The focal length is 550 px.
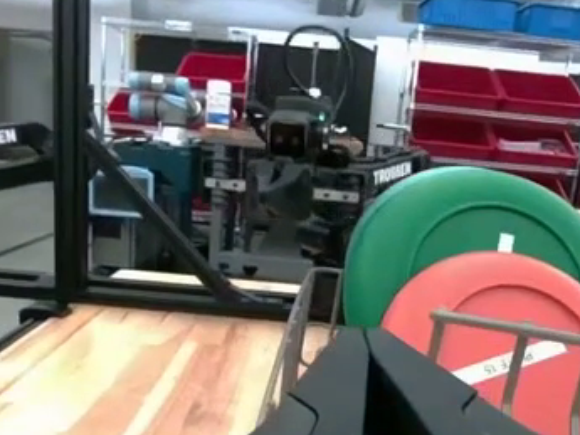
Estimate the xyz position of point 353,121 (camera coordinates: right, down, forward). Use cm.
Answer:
(50.8, -75.0, 432.2)

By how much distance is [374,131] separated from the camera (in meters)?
4.279

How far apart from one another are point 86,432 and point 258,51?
450.5cm

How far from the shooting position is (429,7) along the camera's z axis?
3623 mm

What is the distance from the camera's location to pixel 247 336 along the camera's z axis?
684 mm

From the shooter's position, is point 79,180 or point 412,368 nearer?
point 412,368

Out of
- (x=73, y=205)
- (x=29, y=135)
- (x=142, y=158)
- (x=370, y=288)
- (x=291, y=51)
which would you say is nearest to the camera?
(x=370, y=288)

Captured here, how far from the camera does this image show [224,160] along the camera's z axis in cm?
259.0

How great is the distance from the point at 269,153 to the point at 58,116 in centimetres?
31.1

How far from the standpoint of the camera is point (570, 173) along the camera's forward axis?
140.50 inches

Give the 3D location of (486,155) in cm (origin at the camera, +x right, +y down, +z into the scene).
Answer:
(128.2, -40.2, 350.6)

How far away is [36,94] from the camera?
14.961 feet

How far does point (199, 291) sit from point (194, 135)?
1909 mm

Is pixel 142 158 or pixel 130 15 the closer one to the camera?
pixel 142 158

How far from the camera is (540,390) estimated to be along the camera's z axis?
12.54 inches

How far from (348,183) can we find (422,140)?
3226 millimetres

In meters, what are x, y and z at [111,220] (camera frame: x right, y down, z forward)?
(-0.855, 0.020, 2.650)

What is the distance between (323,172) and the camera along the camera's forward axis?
1.972ft

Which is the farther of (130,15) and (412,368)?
(130,15)

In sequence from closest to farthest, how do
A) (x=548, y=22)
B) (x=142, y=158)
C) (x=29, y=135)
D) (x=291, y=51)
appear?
(x=29, y=135)
(x=142, y=158)
(x=548, y=22)
(x=291, y=51)

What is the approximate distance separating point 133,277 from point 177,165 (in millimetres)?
1778

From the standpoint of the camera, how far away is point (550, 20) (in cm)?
350.0

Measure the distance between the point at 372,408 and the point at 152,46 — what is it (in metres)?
5.040
